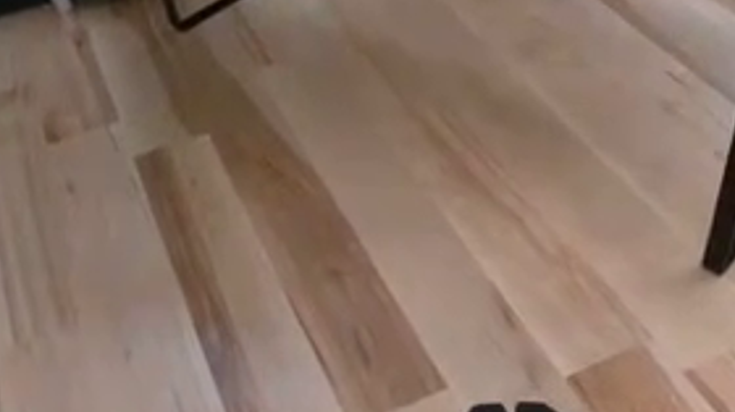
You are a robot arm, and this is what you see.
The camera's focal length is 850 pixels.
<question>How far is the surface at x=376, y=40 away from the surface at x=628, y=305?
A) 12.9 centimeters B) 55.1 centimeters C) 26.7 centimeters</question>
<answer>C)</answer>
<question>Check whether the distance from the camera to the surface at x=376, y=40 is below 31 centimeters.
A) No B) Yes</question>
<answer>A)</answer>
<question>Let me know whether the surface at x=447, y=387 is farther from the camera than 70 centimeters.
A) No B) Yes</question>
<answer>A)</answer>
